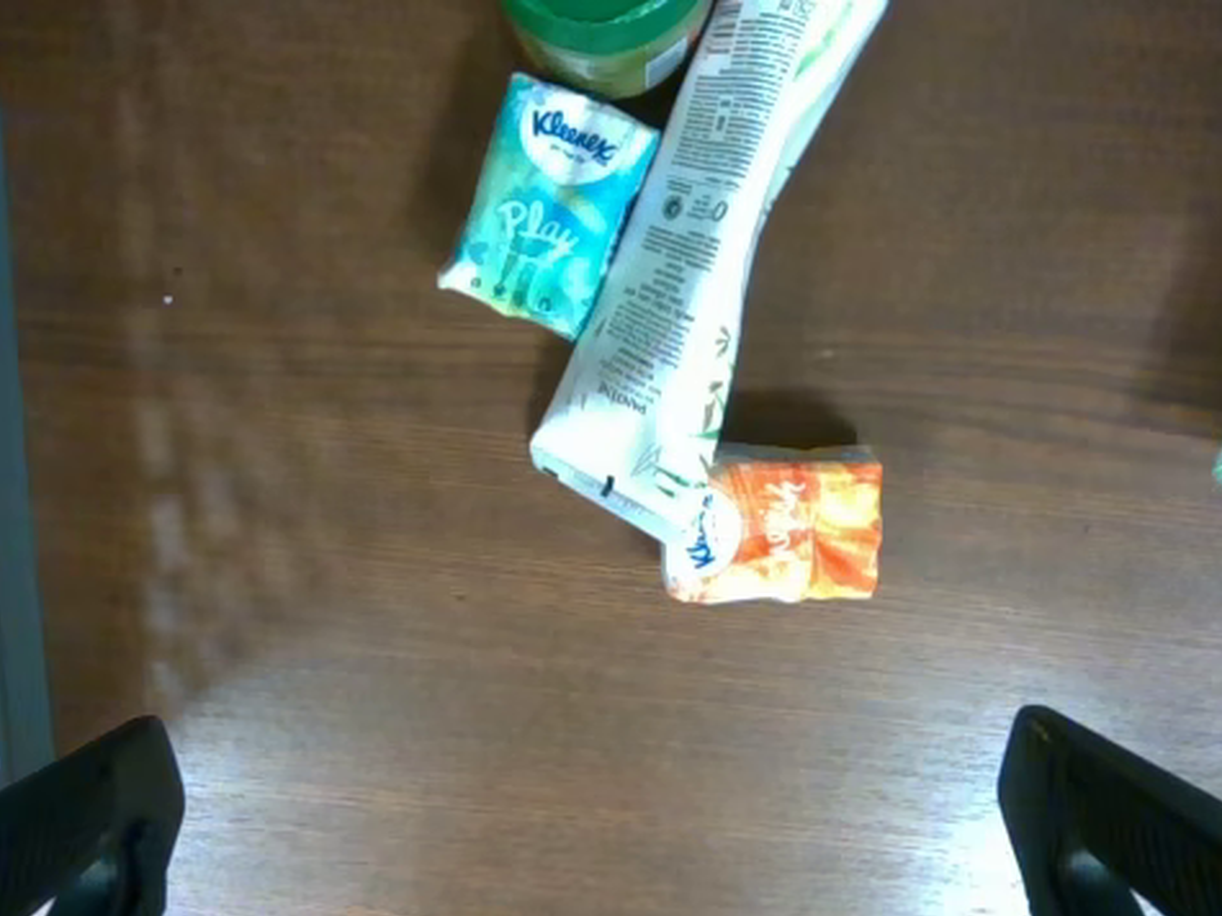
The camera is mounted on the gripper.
Prompt: Pushing the orange packet seen at column 785, row 541 away from the teal Kleenex pack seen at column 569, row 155: left or right, camera view?
Response: right

Prompt: Supposing the image were spun a quarter turn four times, would the teal Kleenex pack lie to the left or right of the orange packet seen at column 785, row 541?
Response: left

